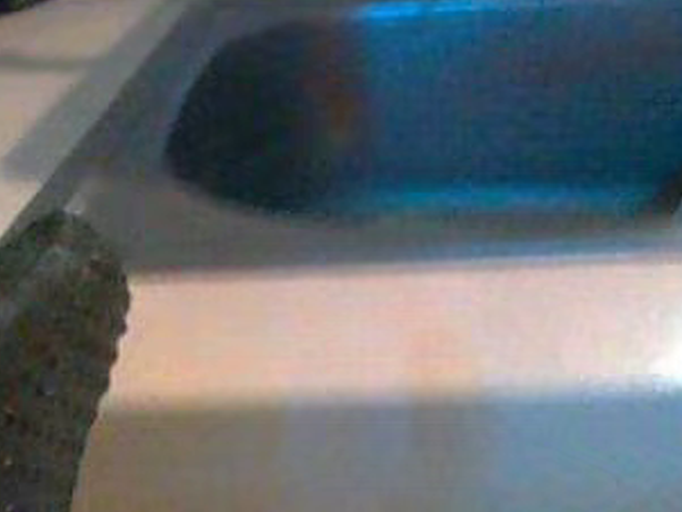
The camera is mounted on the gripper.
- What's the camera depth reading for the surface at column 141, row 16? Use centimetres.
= 64.1
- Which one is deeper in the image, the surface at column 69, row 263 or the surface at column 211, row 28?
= surface at column 211, row 28
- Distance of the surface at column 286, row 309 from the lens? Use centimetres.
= 29.8
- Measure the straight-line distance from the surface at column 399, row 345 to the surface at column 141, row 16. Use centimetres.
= 44.3
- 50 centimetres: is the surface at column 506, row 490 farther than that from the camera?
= no
